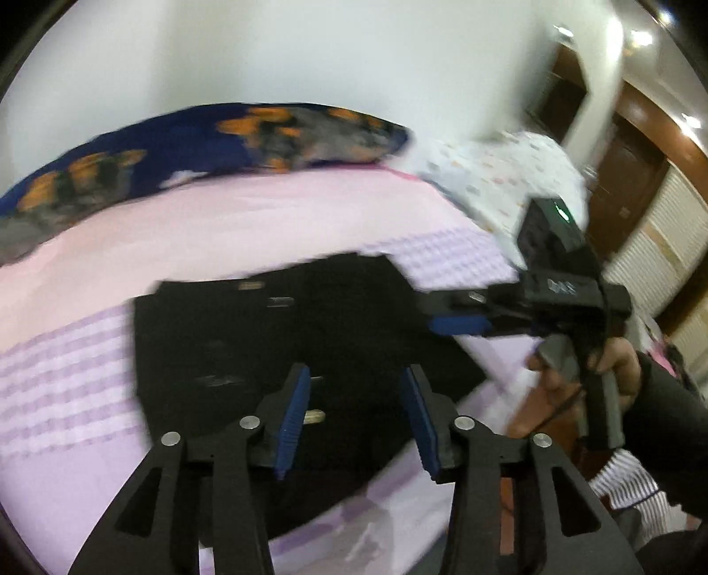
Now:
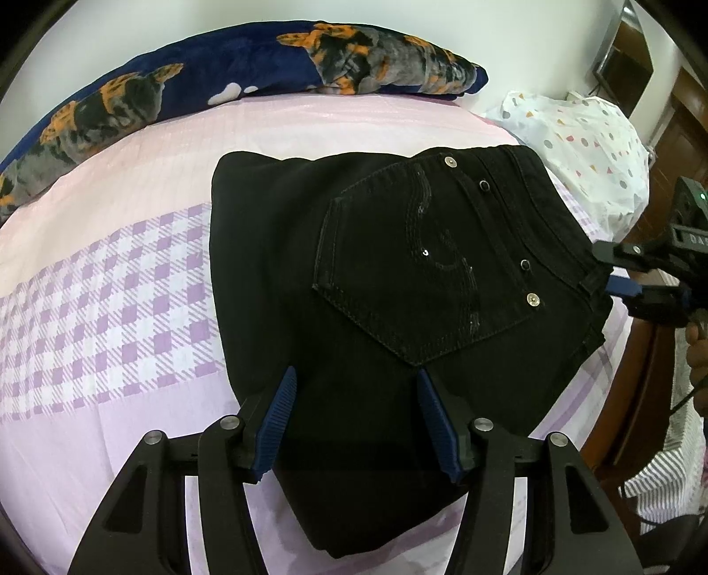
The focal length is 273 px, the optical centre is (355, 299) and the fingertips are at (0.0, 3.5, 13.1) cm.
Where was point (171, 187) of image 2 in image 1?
[139, 274]
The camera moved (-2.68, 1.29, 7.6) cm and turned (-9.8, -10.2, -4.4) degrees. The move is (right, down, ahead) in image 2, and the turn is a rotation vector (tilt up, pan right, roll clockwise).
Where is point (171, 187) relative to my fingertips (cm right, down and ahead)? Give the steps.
Same point in image 1: (139, 274)
Lens distortion: too large to triangulate
Depth ≈ 19.0 cm
Right of the camera ≈ -16.5 cm
Down from the camera ≈ -10.0 cm
Offset = (right, down, depth) - fingertips = (-16.5, -10.0, 19.0) - (0.0, 3.5, 13.1) = (-16.5, -13.5, 5.9) cm
Between the fingers? no
